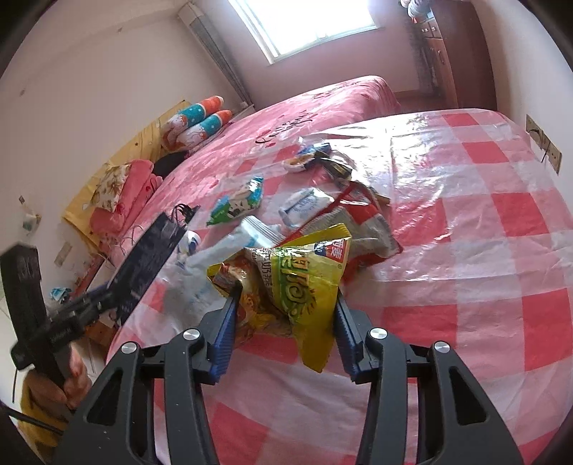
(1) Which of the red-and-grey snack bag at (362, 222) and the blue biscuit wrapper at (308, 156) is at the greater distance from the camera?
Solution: blue biscuit wrapper
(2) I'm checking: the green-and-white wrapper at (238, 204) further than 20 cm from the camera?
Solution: Yes.
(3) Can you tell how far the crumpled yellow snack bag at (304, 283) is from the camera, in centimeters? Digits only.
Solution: 10.0
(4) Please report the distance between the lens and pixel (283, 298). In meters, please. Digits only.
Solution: 0.103
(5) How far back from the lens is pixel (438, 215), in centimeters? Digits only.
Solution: 16.9
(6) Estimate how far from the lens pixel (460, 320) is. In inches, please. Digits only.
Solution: 4.2
